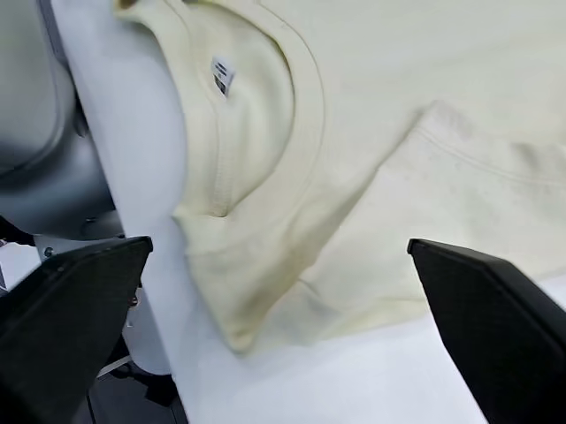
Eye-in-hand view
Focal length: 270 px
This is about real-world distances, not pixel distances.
The distance from point (393, 383) to point (195, 178) is 15.8 centimeters.
Of the pair point (462, 262) and point (195, 178), the one farther out is point (195, 178).
Between point (243, 50) and point (257, 327), the one more in the foreground is point (257, 327).
Point (462, 262) lies at a distance from point (250, 56) of about 16.5 centimeters.
Along the camera's viewing axis, point (240, 61) is 16.7 centimeters out.
